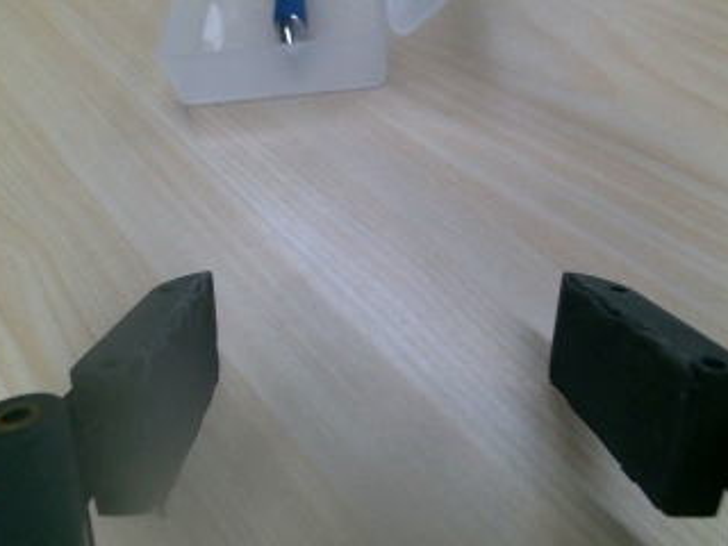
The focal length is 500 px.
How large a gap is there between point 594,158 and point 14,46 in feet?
0.730

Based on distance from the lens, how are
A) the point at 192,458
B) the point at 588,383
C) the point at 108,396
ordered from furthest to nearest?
the point at 192,458, the point at 588,383, the point at 108,396

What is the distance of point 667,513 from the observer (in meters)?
0.069

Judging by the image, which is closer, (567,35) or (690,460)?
(690,460)

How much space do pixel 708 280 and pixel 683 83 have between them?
6.7 cm

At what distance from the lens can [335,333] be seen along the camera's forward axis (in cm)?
12.1

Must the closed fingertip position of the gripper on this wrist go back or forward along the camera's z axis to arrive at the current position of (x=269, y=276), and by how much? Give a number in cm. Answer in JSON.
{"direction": "forward", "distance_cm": 1.8}

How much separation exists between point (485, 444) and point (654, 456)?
4.1 cm

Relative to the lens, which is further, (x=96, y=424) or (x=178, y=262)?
(x=178, y=262)

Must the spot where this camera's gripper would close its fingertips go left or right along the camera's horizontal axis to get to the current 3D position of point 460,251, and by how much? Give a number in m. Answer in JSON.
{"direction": "right", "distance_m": 0.021}

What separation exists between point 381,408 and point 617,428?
0.050 m

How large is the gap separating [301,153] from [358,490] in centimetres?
9.6

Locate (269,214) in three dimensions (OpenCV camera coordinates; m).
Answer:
(-0.027, -0.017, 0.141)

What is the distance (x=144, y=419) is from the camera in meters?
0.066

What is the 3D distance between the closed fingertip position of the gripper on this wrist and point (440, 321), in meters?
0.017

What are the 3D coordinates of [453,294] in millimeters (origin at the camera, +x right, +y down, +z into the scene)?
(22, 5, 124)

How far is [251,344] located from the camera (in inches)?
4.81

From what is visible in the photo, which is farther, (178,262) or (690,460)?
(178,262)

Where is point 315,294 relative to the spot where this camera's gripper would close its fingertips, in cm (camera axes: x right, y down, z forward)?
(-1.7, -0.1, 1.5)

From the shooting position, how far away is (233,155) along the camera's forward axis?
0.502 ft

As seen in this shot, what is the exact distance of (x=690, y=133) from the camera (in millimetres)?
141

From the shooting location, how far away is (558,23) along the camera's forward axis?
0.549 feet

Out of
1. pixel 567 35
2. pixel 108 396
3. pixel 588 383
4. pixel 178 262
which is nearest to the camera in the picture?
pixel 108 396

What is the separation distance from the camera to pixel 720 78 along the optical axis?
0.149m

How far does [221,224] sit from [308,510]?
0.262 ft

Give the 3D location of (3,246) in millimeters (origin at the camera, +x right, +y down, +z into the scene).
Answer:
(-110, -8, 145)

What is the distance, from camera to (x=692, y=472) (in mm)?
67
